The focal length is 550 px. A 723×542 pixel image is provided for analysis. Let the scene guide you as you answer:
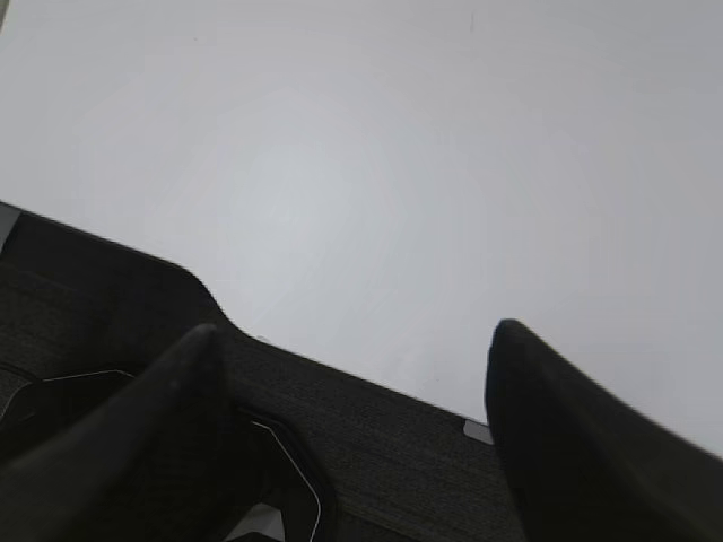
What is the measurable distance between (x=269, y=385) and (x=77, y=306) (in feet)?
1.25

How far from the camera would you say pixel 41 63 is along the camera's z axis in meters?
0.35

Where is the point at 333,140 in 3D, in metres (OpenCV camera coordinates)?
(-0.018, -0.067, 0.337)

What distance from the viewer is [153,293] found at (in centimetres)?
102.2

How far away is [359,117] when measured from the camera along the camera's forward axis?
341mm

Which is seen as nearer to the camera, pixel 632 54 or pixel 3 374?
pixel 632 54

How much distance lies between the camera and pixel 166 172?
333mm

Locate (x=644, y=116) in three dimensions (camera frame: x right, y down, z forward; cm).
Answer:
(16.9, -8.1, 33.8)

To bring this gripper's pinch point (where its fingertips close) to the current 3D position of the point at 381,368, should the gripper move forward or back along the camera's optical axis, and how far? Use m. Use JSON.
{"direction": "forward", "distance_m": 0.178}

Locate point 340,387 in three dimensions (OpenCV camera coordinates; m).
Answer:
(-0.041, 0.244, 0.984)

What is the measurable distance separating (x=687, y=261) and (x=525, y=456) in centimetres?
26.3

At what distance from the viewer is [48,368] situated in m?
0.99

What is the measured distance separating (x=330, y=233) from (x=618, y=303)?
0.17 m

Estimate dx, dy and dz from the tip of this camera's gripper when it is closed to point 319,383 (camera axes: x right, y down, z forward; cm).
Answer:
(-7.8, 21.1, 86.5)

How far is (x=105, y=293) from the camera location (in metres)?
1.02

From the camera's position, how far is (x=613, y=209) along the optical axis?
322 mm

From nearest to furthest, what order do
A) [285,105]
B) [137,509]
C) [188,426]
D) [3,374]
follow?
[137,509] → [188,426] → [285,105] → [3,374]

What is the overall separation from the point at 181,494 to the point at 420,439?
3.019 ft

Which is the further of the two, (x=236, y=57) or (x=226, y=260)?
(x=236, y=57)

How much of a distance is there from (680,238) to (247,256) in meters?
0.25

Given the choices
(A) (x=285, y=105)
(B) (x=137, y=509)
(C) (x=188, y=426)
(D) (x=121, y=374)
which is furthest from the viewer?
(D) (x=121, y=374)

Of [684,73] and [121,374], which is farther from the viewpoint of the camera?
[121,374]

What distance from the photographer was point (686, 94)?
342mm

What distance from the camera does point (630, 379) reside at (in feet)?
0.97

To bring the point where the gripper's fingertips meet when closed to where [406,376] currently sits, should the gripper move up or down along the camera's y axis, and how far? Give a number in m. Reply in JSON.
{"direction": "down", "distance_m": 0.042}

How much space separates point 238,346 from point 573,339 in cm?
78.9

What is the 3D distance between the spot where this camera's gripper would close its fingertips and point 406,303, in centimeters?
18.9
